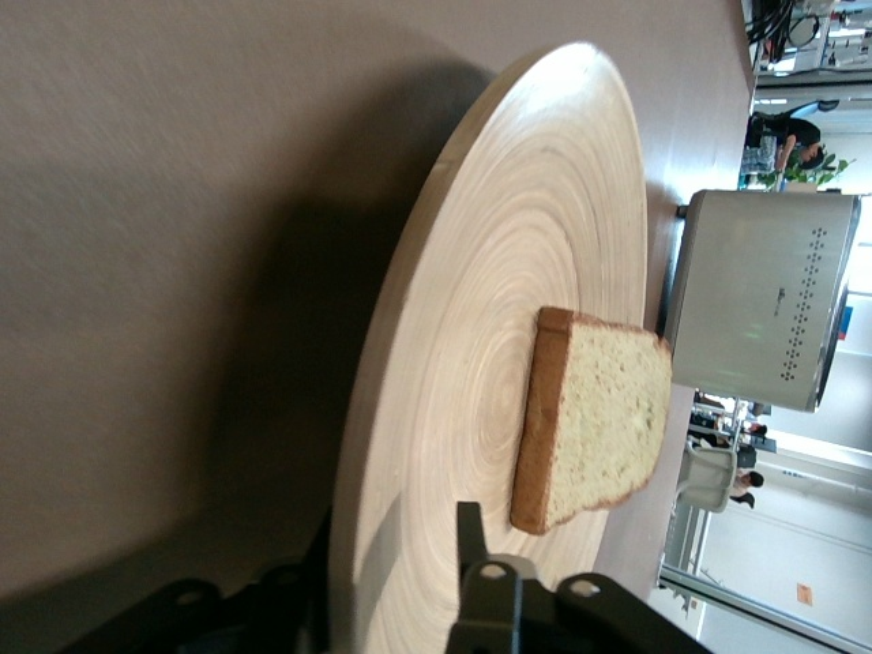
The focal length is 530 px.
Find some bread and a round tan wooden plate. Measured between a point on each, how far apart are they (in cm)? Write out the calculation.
Bread: at (601, 375), depth ≈ 28.5 cm
Round tan wooden plate: at (527, 218), depth ≈ 22.5 cm
Offset across the image ≈ 8.7 cm
Depth offset = 28.5 − 22.5 = 6.0 cm
Total distance = √(offset across the image² + depth offset²) = √(8.7² + 6.0²) = 10.6 cm
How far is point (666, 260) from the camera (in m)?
0.64
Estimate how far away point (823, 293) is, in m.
0.55
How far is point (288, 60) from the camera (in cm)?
13.2
